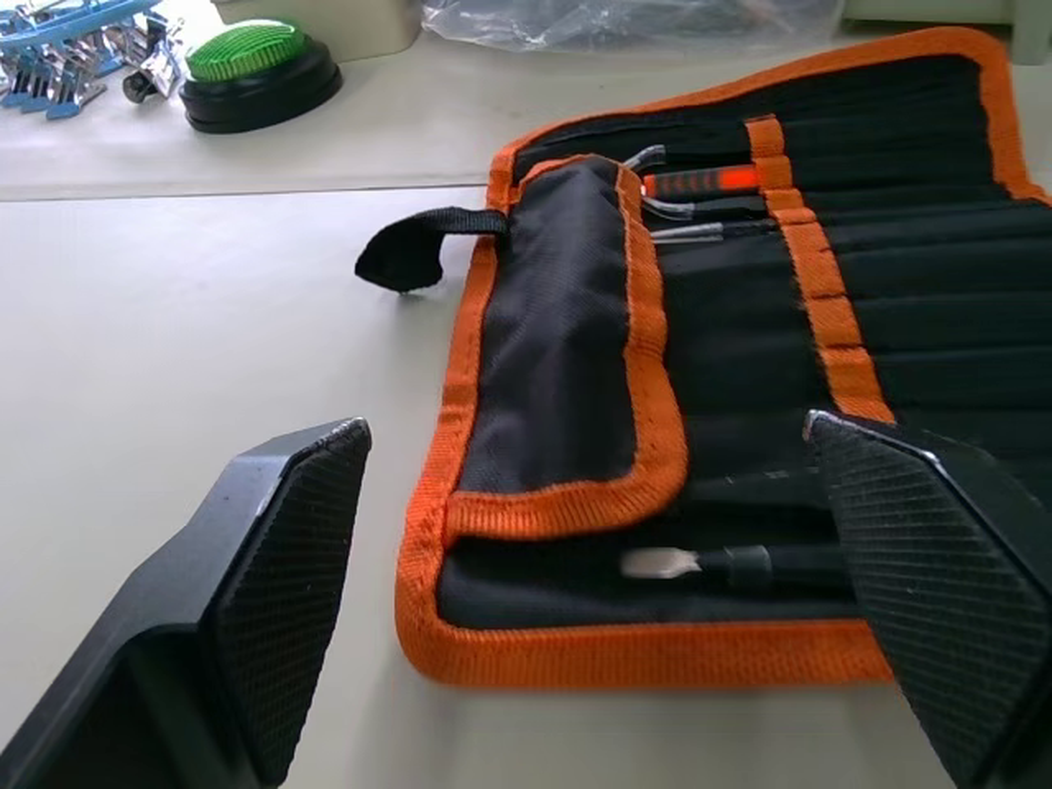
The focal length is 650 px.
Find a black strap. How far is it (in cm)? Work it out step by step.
Position in the image: (410, 247)
Opposite edges: (359, 275), (506, 217)
Apparent size = √((506 − 359)² + (275 − 217)²) = 158 px
Real size ≈ 5.0 cm
Depth = focal length × real size ÷ apparent size = 650 × 5.0 ÷ 158 = 20.6 cm
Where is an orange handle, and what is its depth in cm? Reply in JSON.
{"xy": [699, 175], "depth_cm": 20.9}
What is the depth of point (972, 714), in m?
0.066
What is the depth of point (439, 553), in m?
0.128
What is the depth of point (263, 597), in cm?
6.5
